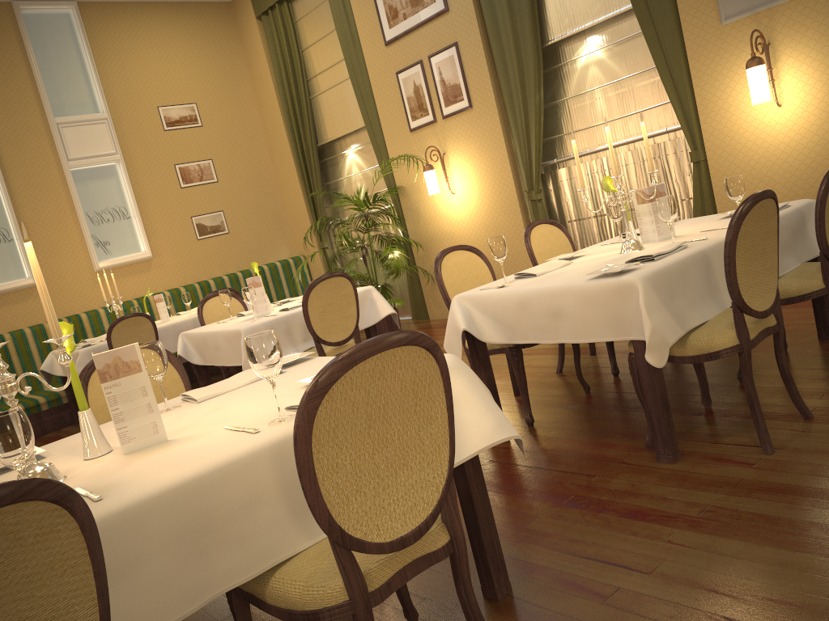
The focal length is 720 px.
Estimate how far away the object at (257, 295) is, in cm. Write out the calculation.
Endpoints: (254, 276), (265, 316)
Physical size: about 29.0 cm
Size in the image = sqrt((265 - 254)^2 + (316 - 276)^2) = 41 px
Distance from the camera = focal length * physical size / size in the image = 720 * 29.0 / 41 = 509.3 cm
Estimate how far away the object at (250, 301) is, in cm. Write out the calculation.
Endpoints: (245, 287), (256, 319)
Physical size: about 22.1 cm
Size in the image = sqrt((256 - 245)^2 + (319 - 287)^2) = 34 px
Distance from the camera = focal length * physical size / size in the image = 720 * 22.1 / 34 = 468.0 cm
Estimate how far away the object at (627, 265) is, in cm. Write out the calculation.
Endpoints: (606, 265), (642, 264)
Physical size: about 15.2 cm
Size in the image = sqrt((642 - 606)^2 + (265 - 264)^2) = 36 px
Distance from the camera = focal length * physical size / size in the image = 720 * 15.2 / 36 = 304.0 cm
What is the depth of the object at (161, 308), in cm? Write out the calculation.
Endpoints: (158, 293), (166, 321)
Physical size: about 28.3 cm
Size in the image = sqrt((166 - 158)^2 + (321 - 293)^2) = 29 px
Distance from the camera = focal length * physical size / size in the image = 720 * 28.3 / 29 = 702.6 cm
